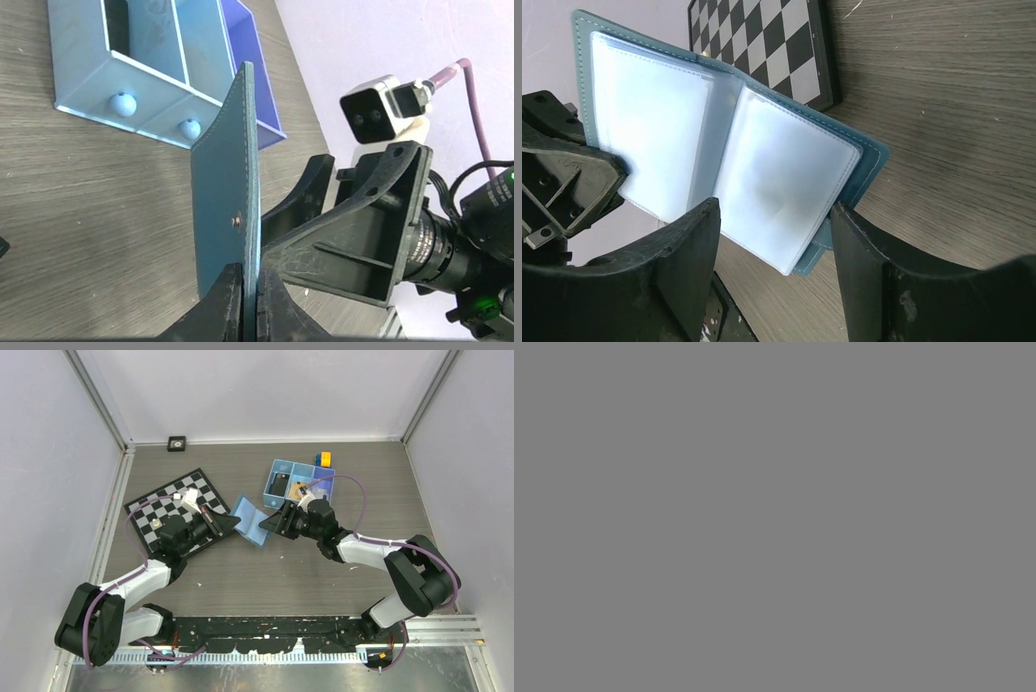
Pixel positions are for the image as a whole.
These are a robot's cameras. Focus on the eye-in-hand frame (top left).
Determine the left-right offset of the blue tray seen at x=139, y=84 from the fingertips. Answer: left 8.0 cm
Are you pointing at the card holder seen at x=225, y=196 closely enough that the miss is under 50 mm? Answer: yes
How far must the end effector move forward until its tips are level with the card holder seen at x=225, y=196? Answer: approx. 2.0 cm
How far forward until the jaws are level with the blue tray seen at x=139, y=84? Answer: approx. 18.5 cm
